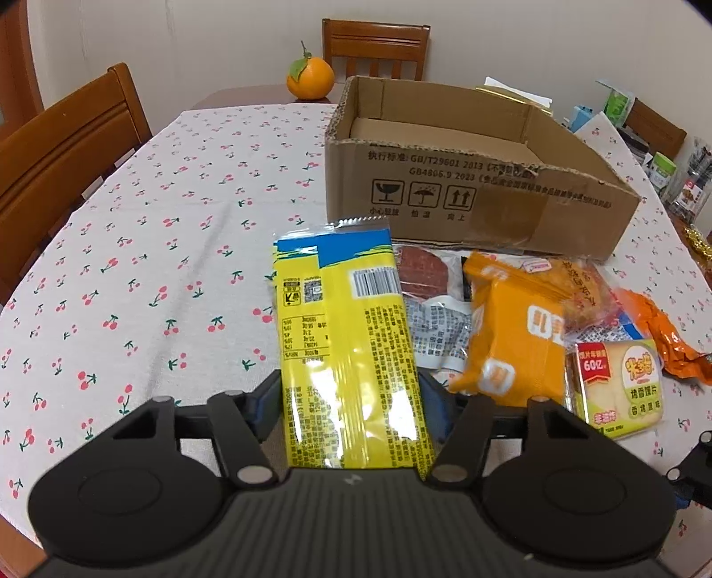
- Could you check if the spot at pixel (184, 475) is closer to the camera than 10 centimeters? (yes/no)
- Yes
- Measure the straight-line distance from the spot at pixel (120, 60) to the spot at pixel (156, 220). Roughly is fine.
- 147 centimeters
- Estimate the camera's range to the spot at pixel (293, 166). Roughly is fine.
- 31 centimeters
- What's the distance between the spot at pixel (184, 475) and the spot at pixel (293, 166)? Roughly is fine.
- 31 centimeters
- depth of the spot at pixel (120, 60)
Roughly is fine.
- 90 centimeters
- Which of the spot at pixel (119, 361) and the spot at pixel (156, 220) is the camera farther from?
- The spot at pixel (156, 220)
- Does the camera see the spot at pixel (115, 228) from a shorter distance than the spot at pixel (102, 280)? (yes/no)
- No
